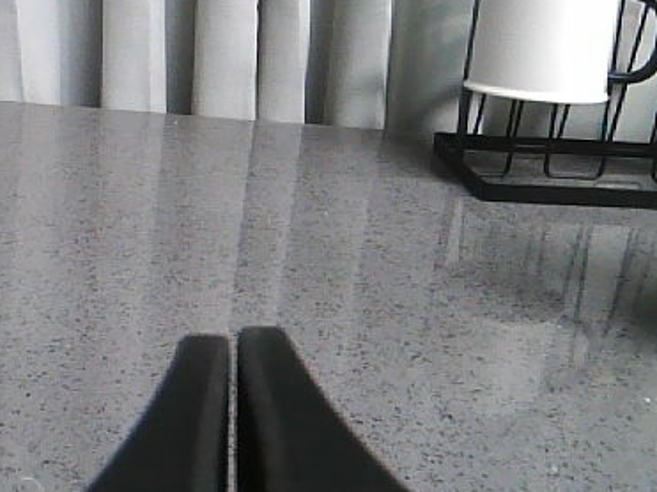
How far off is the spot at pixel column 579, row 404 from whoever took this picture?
Around 15.1 inches
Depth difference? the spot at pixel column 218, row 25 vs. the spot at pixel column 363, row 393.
Around 14.4 inches
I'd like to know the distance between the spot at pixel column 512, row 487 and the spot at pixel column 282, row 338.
Around 9.2 inches
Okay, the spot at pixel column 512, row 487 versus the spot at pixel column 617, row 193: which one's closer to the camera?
The spot at pixel column 512, row 487
